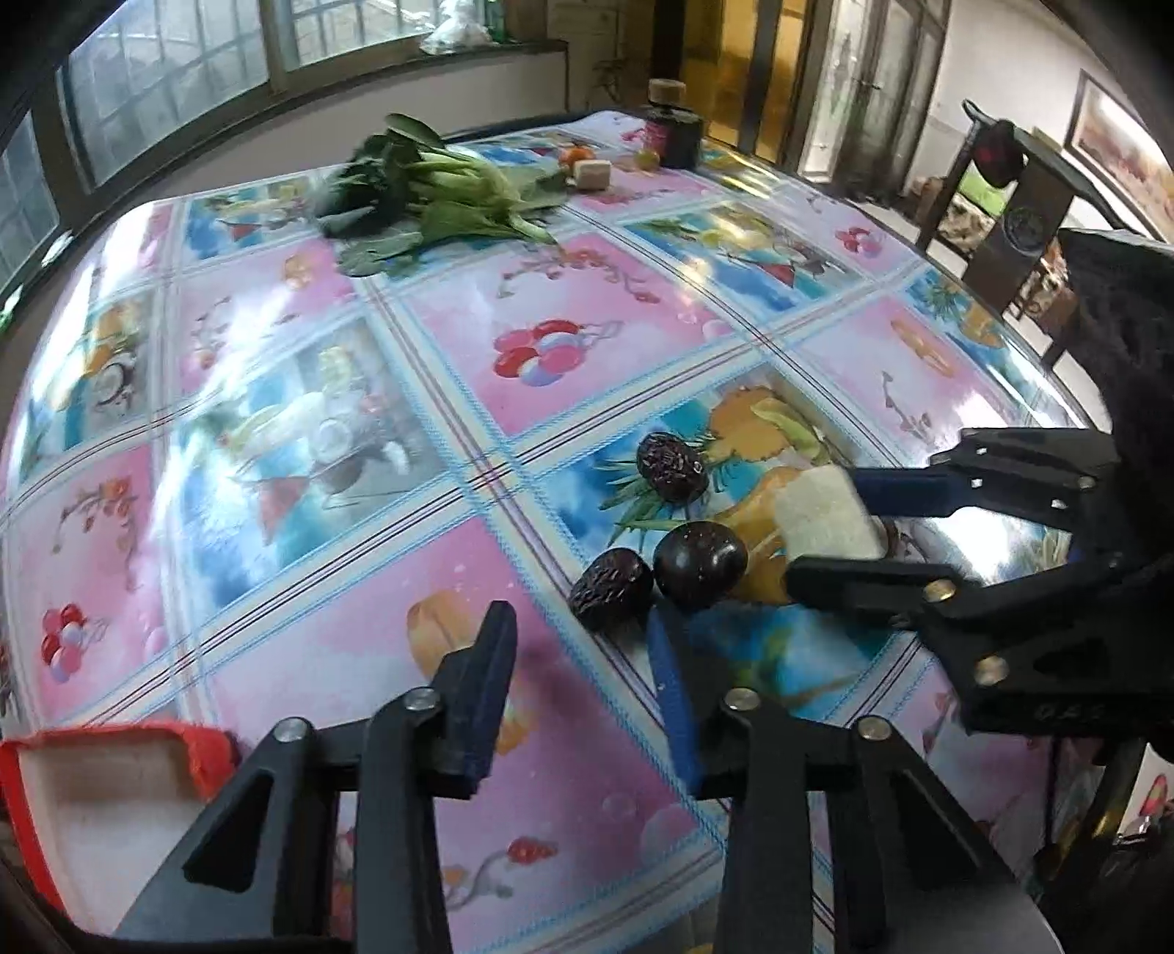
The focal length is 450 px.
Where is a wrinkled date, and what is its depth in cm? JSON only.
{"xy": [611, 588], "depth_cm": 12.5}
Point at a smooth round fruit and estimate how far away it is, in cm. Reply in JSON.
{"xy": [699, 563], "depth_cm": 12.2}
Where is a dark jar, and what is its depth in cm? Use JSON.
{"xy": [672, 129], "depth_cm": 30.7}
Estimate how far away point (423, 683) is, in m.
0.123
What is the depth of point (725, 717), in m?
0.072
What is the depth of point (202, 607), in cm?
12.9
